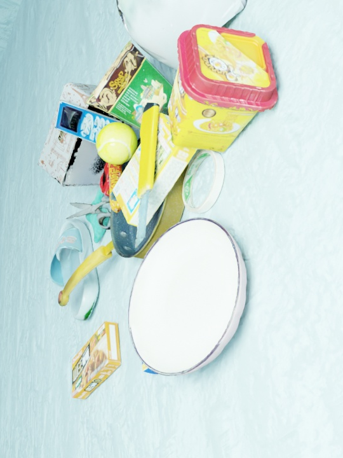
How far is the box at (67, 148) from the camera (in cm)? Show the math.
Edges: (71, 82), (71, 186)
True size ≈ 19.9 cm
Size in the image = 186 - 82 = 104 px
Focal length ≈ 580 px
Depth = focal length × true size / size in the image = 580 × 19.9 / 104 = 111.0 cm
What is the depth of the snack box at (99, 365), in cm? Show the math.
Edges: (116, 323), (73, 398)
True size ≈ 14.5 cm
Size in the image = √((116 - 73)² + (398 - 323)²) = 86 px
Depth = focal length × true size / size in the image = 580 × 14.5 / 86 = 97.8 cm
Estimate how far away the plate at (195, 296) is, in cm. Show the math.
Edges: (188, 219), (187, 372)
True size ≈ 18.4 cm
Size in the image = √((188 - 187)² + (372 - 219)²) = 153 px
Depth = focal length × true size / size in the image = 580 × 18.4 / 153 = 69.8 cm
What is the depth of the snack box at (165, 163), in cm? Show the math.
Edges: (162, 113), (136, 226)
True size ≈ 16.2 cm
Size in the image = √((162 - 136)² + (226 - 113)²) = 116 px
Depth = focal length × true size / size in the image = 580 × 16.2 / 116 = 81.0 cm
